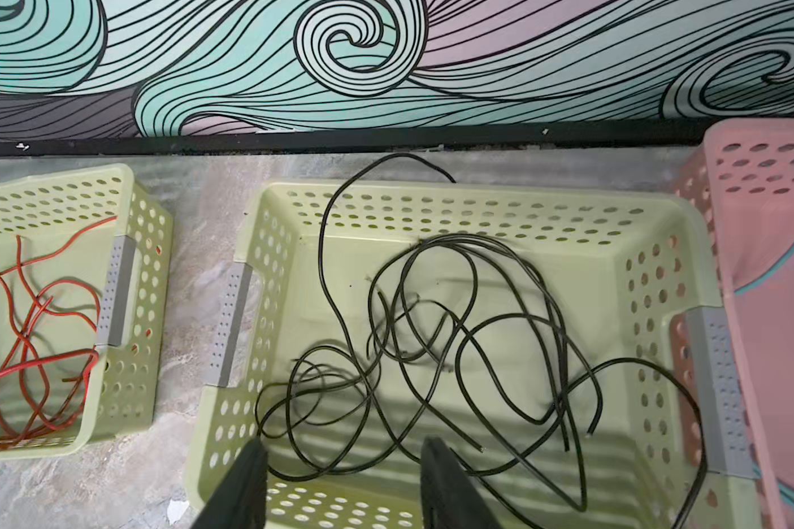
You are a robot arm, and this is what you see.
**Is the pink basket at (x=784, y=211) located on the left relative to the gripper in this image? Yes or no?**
No.

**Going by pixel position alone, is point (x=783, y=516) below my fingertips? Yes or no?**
Yes.

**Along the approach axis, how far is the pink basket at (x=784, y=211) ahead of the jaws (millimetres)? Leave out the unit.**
202

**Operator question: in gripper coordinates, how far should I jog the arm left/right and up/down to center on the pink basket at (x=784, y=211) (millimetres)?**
right: 339; down: 22

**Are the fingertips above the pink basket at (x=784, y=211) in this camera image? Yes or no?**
No.

